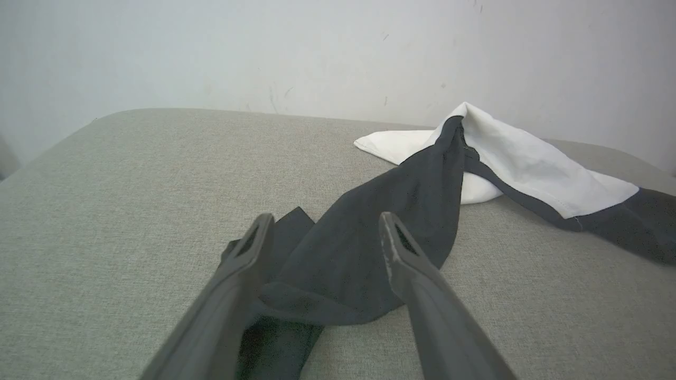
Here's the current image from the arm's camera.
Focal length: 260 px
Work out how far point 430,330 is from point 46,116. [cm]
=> 94.6 centimetres
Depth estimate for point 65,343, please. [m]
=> 0.154 metres
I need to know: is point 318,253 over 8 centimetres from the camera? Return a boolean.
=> True
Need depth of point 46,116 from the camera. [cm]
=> 61.1 centimetres
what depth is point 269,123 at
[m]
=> 0.416 metres
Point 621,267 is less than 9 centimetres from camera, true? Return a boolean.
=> False
